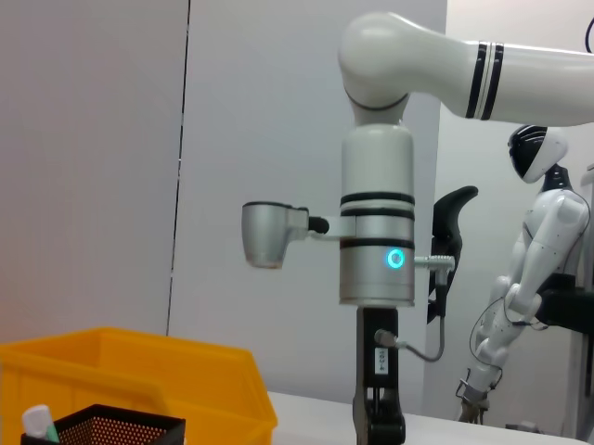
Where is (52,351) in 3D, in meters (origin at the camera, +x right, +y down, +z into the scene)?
(-0.227, 0.122, 0.545)

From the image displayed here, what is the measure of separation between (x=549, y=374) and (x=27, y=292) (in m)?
2.090

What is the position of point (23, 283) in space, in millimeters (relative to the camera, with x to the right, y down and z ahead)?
(-270, 59, 578)

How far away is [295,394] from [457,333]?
5.744 ft

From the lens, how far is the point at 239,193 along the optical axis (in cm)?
87.8

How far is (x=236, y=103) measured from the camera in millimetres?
880

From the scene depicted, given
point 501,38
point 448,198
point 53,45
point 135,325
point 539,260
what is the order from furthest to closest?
1. point 501,38
2. point 448,198
3. point 539,260
4. point 135,325
5. point 53,45

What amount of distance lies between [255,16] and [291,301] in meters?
0.444

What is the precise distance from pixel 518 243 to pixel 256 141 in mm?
1494

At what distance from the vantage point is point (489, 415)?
2237mm

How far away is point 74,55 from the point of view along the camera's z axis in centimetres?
63.6

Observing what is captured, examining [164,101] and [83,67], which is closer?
[83,67]

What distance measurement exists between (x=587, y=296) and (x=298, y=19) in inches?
55.28

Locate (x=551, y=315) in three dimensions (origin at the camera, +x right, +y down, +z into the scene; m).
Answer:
(0.830, 0.289, 1.814)

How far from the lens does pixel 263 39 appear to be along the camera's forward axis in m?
0.873

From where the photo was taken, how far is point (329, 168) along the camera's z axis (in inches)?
33.74

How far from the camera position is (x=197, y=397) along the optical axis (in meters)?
0.554

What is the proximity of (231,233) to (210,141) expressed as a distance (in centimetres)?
14.8

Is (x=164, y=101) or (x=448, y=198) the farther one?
(x=448, y=198)

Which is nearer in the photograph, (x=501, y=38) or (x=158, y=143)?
(x=158, y=143)

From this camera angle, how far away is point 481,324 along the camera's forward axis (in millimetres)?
1998

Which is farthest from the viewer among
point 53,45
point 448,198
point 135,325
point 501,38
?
point 501,38

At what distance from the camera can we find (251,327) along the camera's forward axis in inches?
34.36
